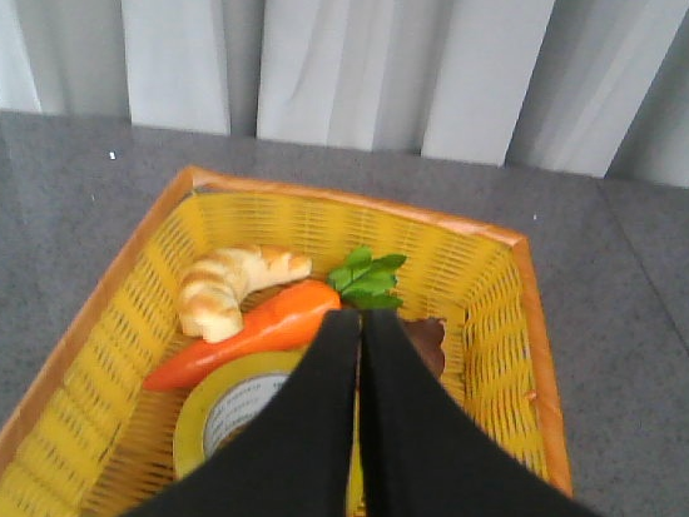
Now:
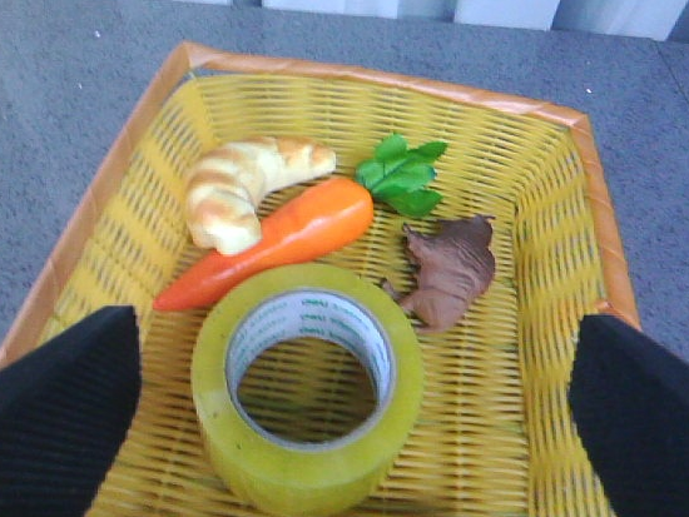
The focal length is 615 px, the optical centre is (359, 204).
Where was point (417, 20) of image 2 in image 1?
[389, 153]
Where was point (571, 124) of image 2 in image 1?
[513, 244]
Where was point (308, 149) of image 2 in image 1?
[288, 256]
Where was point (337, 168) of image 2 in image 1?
[312, 273]
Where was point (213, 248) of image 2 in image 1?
[200, 336]
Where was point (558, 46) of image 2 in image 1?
[509, 179]
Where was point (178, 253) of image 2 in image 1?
[167, 341]
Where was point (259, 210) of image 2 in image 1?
[242, 306]
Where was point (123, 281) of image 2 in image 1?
[119, 361]
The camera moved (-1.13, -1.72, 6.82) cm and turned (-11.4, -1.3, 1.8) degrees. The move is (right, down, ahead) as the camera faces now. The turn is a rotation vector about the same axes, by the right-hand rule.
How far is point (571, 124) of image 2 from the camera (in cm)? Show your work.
Match in image 1: (513, 244)
Lens distortion: small
Corrected for the turn = (513, 244) rotated by (11.4, 1.3, -1.8) degrees = (528, 116)
Parallax in x = 528 - 571 = -43 px
Pixels from centre = 528 - 359 = 169 px
Depth = (focal length · move right - pixels from centre · move ahead) / parallax = (615 · (-1.13) - 169 · 6.82) / (-43) = (-694.95 - 1152.58) / (-43) = -1847.53 / (-43) = 43.0 cm
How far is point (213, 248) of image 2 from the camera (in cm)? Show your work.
Match in image 1: (200, 336)
Lens distortion: small
Corrected for the turn = (200, 336) rotated by (11.4, 1.3, -1.8) degrees = (220, 216)
Parallax in y = 216 - 248 = -32 px
Pixels from centre = 216 - 204 = 12 px
Depth = (focal length · move down - pixels from centre · move ahead) / parallax = (615 · (-1.72) - 12 · 6.82) / (-32) = (-1057.8 - 81.84) / (-32) = -1139.64 / (-32) = 35.6 cm
